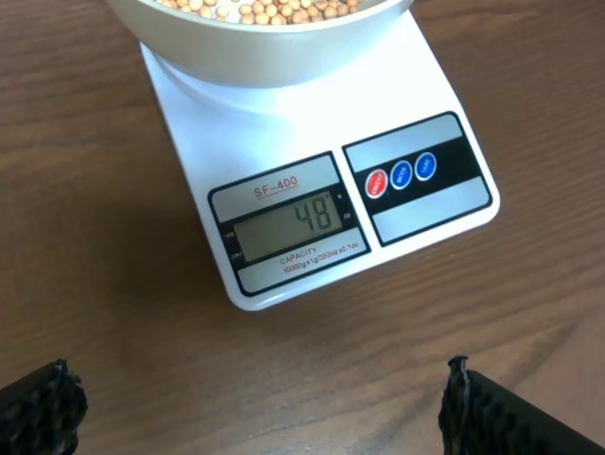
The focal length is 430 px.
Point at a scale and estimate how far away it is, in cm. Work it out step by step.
Position in the image: (335, 167)
Endpoints: (188, 183), (449, 87)
Apparent size = √((449 − 188)² + (183 − 87)²) = 278 px
Physical size ≈ 15.0 cm
Distance from the camera = focal length × physical size ÷ apparent size = 430 × 15.0 ÷ 278 = 23.2 cm
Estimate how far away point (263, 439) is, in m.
0.205
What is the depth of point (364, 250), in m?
0.217
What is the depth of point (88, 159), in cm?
23.5
